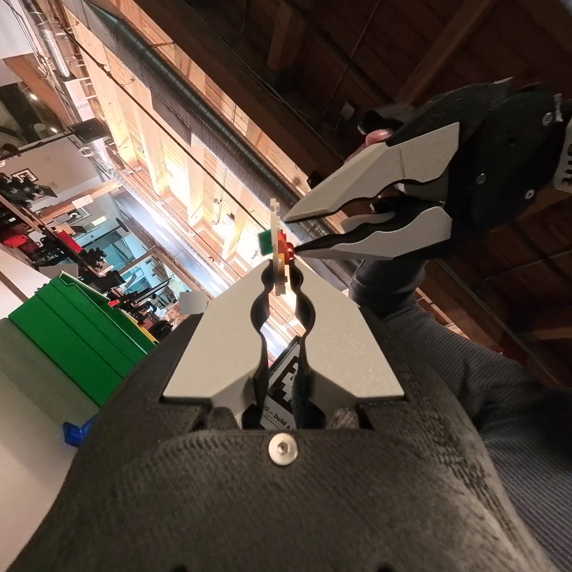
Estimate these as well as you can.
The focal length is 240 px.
Question: Please report the distance between the lens and the small lego build seen at (x=275, y=235). Report lengths in inches.
Answer: 5.0 inches

Question: Depth comparison between the point at (x=336, y=199) and the point at (x=24, y=308): which is farther?
Answer: the point at (x=24, y=308)

Question: What's the camera depth reading for the point at (x=278, y=463) in inches?
Answer: 1.9 inches

Question: What depth does the camera see the point at (x=18, y=309) at in inches?
Answer: 15.7 inches

Question: Need the farther of the point at (x=437, y=156) and the point at (x=323, y=104) from the camera.
Answer: the point at (x=323, y=104)

Question: How far is the point at (x=18, y=309) located from the small lego build seen at (x=275, y=235) in inches?
Answer: 20.4 inches

